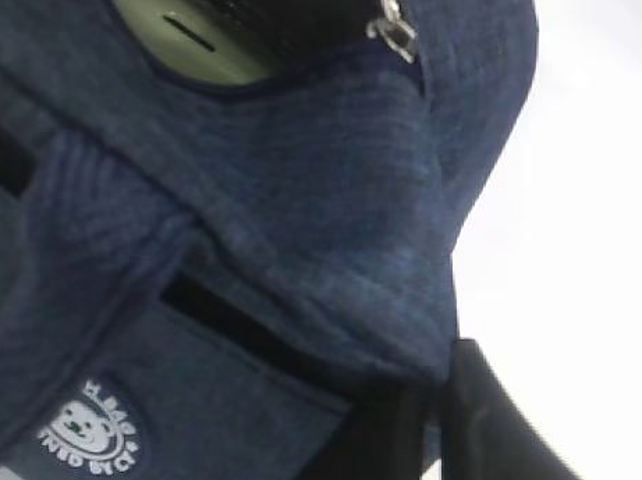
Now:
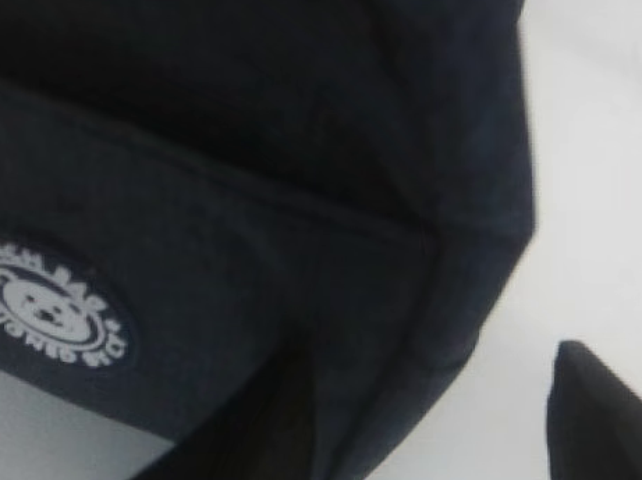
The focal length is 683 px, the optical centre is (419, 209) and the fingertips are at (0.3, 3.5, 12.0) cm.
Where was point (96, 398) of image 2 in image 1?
out of view
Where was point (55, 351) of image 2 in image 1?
[66, 455]
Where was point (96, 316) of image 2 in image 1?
[121, 437]
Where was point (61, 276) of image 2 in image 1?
[109, 403]
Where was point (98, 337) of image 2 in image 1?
[112, 451]
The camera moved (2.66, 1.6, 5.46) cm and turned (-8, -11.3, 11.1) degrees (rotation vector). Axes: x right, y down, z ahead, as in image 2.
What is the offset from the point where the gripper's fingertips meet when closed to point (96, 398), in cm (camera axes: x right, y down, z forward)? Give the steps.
In image 1: out of view, so can't triangulate
Depth by eye ≈ 13.6 cm
Right of the camera = (x - centre x) * depth / focal length = (96 - 419) * 13.6 / 683 = -6.4 cm
Down from the camera = (y - centre y) * depth / focal length = (398 - 209) * 13.6 / 683 = 3.8 cm
Offset = (right, down, depth) - fingertips = (-6.4, 3.8, 13.6) - (0.3, 3.5, 12.0) = (-6.7, 0.3, 1.6) cm
Between the fingers? no
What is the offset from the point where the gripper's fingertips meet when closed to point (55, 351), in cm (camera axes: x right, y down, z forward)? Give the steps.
In image 1: (66, 455)
Lens distortion: small
With the camera's turn undone = (66, 455) rotated by (8, 11.3, -11.1) degrees = (271, 383)
Disparity in x = 271 - 55 = 216 px
Pixels from centre = 271 - 419 = -148 px
Depth = (focal length * move right - pixels from centre * move ahead) / disparity = (683 * 2.66 - (-148) * 5.46) / 216 = (1816.78 - (-808.08)) / 216 = 2624.86 / 216 = 12.2 cm
Right of the camera = (x - centre x) * depth / focal length = (55 - 419) * 12.2 / 683 = -6.5 cm
Down from the camera = (y - centre y) * depth / focal length = (351 - 209) * 12.2 / 683 = 2.5 cm
Offset = (right, down, depth) - fingertips = (-6.5, 2.5, 12.2) - (0.3, 3.5, 12.0) = (-6.8, -1.0, 0.2) cm
Between the fingers? no
